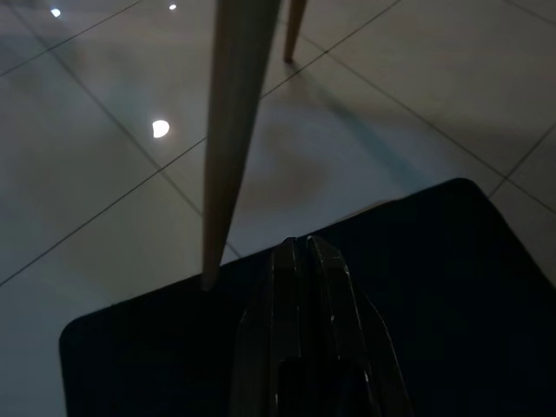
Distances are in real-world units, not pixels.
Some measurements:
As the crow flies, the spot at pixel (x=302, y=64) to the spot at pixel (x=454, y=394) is 31.4 inches.
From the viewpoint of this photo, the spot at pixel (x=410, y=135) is 33.1 inches away.
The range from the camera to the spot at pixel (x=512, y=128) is 33.2 inches.
